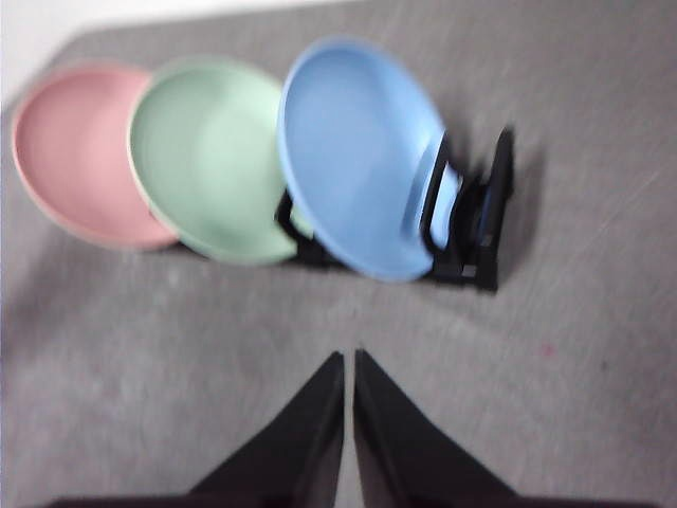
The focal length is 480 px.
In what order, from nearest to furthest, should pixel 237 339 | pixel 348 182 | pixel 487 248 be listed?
pixel 487 248, pixel 348 182, pixel 237 339

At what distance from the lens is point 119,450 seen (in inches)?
16.23

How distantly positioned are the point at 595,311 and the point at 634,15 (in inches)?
14.60

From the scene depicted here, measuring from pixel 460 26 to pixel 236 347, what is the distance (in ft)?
1.550

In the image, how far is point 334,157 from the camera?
0.385 metres

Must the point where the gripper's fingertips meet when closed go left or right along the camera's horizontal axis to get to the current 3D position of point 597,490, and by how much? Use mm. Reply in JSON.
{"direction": "right", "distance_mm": 159}

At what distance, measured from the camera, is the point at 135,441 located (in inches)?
16.24

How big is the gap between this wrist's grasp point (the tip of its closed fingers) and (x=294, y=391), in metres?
0.291

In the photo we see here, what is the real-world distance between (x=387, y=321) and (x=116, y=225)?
28.1cm

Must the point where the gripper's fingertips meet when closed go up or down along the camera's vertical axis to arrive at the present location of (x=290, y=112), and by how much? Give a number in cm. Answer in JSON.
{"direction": "up", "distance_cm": 13.2}

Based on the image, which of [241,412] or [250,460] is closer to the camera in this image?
[250,460]

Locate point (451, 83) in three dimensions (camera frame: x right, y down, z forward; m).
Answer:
(0.119, -0.194, 0.549)

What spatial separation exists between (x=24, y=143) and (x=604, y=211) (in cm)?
52.9

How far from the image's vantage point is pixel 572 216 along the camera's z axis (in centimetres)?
41.7

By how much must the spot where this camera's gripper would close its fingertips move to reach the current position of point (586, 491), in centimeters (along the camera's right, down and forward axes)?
(15.2, 12.4, 18.3)

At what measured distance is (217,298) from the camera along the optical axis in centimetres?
47.1

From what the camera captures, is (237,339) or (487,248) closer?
(487,248)

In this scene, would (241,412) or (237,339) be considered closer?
(241,412)

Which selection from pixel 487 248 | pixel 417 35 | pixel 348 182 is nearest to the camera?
pixel 487 248

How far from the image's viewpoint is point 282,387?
0.402 m

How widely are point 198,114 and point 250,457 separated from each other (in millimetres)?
420

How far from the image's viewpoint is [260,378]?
1.352 feet

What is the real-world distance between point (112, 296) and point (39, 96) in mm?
209

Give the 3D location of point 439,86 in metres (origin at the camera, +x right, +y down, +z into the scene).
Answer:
(0.107, -0.192, 0.552)

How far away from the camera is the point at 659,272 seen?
14.55 inches

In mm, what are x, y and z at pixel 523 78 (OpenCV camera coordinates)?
(192, -189, 522)

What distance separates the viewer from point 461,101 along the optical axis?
529mm
